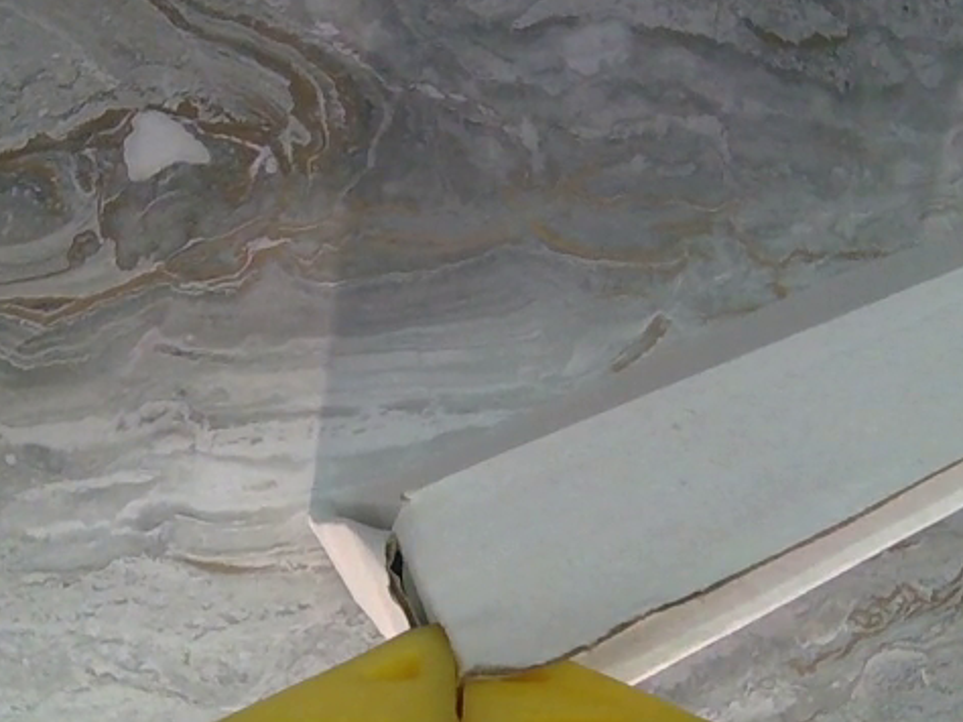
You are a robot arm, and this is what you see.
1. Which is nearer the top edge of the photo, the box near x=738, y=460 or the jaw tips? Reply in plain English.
The box near x=738, y=460 is nearer the top of the photo than the jaw tips.
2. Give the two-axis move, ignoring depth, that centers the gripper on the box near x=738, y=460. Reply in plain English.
Getting the TCP in line with the box near x=738, y=460 takes 1.4 in right and 0.7 in up.
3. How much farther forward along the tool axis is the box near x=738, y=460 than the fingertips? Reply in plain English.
The gripper's remaining advance to be level with the box near x=738, y=460 is 0.7 in.
